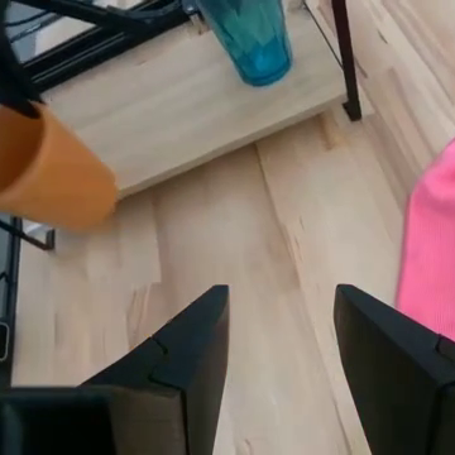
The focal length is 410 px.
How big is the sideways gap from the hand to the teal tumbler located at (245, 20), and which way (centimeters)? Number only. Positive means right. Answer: -1.4
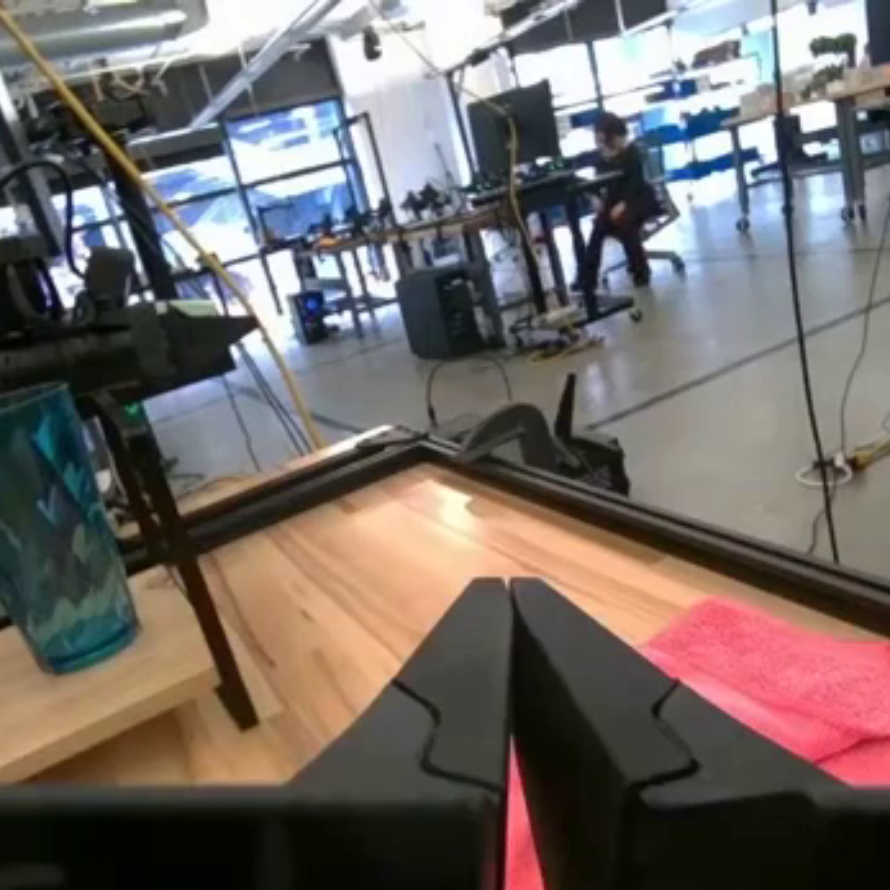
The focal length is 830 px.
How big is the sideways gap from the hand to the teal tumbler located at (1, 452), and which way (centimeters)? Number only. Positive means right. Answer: -24.2
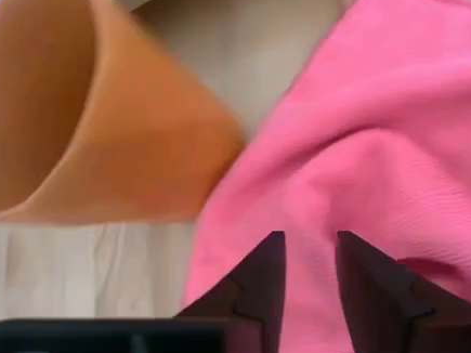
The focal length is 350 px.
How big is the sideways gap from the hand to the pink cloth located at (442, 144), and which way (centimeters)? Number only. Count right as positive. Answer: +4.9
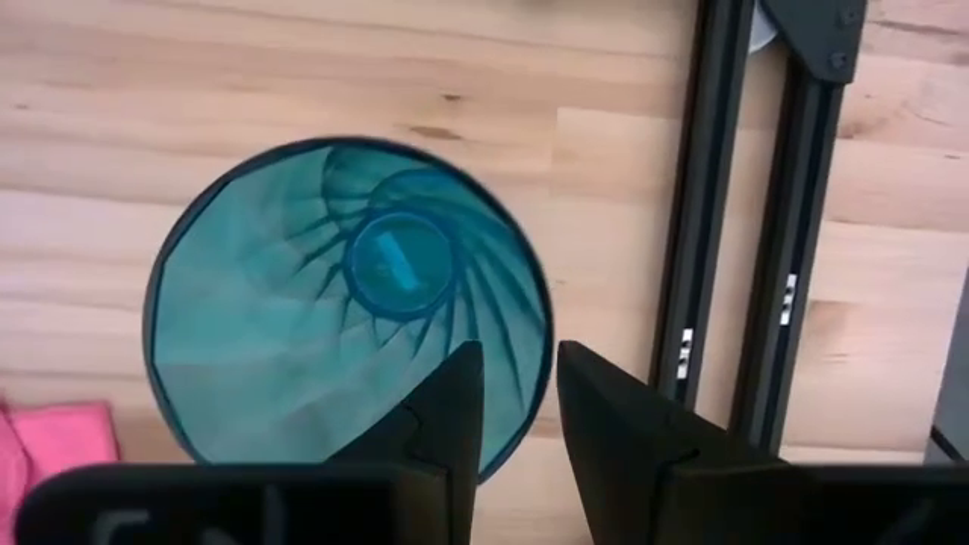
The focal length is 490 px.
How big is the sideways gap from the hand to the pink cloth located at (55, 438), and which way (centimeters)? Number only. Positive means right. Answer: -23.5
